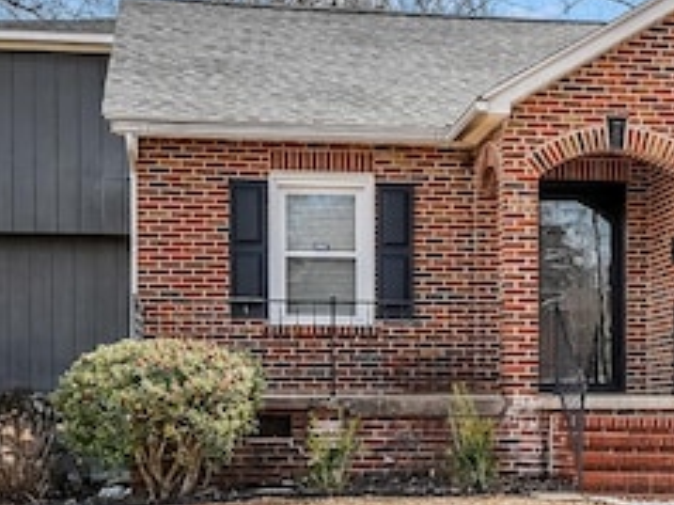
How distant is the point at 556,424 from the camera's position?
13114 mm

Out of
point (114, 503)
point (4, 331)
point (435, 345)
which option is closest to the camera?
point (114, 503)

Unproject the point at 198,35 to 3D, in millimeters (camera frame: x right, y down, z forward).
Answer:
(-1552, -2478, 17389)

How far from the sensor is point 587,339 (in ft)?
54.1

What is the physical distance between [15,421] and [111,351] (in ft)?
4.70

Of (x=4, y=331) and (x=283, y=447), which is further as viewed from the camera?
(x=4, y=331)

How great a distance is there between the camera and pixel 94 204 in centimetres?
1852

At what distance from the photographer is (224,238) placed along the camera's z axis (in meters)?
14.6

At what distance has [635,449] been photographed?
41.5 feet

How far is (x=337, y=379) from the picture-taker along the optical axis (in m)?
14.6

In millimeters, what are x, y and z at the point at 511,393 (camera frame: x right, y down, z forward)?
(1610, 1302, 13478)

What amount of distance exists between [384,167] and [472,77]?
84.7 inches

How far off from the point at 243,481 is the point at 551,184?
15.3ft

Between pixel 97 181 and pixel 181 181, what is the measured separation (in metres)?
4.16

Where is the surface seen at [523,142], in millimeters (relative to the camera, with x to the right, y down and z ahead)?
(1682, -998, 13278)

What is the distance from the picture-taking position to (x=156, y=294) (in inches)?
573

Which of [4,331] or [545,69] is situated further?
[4,331]

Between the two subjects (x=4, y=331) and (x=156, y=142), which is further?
(x=4, y=331)

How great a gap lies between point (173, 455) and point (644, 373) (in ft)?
16.7

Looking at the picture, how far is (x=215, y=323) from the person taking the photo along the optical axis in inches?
576

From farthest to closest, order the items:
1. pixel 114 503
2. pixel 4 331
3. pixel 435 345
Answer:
pixel 4 331, pixel 435 345, pixel 114 503

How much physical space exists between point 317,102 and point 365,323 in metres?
2.29

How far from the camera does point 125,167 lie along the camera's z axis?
18.5 meters
